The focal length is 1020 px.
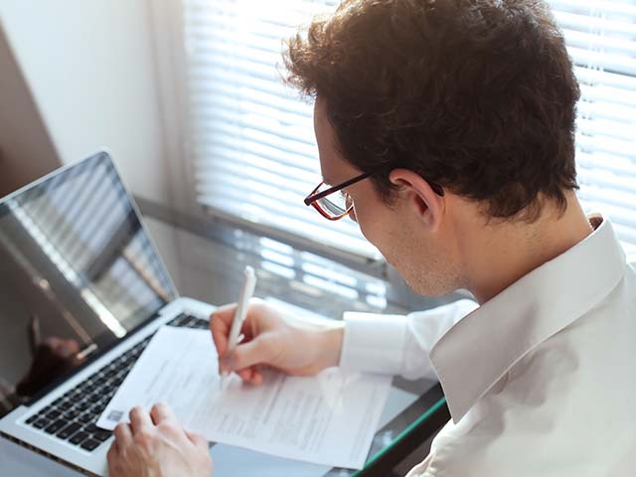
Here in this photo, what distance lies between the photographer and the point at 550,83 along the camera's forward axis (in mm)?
1052

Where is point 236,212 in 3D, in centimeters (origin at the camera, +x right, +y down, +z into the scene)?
(-16, -5, 204)

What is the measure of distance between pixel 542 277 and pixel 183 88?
43.6 inches

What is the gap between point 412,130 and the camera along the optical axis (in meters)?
1.05

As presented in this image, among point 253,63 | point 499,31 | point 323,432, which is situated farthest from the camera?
point 253,63

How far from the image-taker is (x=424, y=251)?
1153 mm

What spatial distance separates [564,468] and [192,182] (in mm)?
1260

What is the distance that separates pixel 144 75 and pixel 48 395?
0.75 metres

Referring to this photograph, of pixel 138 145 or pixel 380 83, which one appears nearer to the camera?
pixel 380 83

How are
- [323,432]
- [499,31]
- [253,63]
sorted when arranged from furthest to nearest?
[253,63] → [323,432] → [499,31]

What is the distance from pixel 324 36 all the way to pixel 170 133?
1015mm

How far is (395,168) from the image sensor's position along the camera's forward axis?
3.57 ft

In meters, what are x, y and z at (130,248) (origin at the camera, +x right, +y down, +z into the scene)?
(-0.31, 0.02, 1.67)

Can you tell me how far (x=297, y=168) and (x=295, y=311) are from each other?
369mm

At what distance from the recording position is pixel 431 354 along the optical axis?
1.21 m

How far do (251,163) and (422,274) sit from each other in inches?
33.7

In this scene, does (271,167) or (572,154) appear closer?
(572,154)

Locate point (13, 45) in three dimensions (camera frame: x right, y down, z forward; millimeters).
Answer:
(-499, -317, 1661)

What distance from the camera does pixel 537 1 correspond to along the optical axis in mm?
1101

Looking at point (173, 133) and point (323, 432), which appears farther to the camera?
point (173, 133)

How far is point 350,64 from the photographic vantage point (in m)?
1.07

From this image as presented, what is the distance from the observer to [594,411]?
101 cm

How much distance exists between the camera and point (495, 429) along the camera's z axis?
1.02 meters
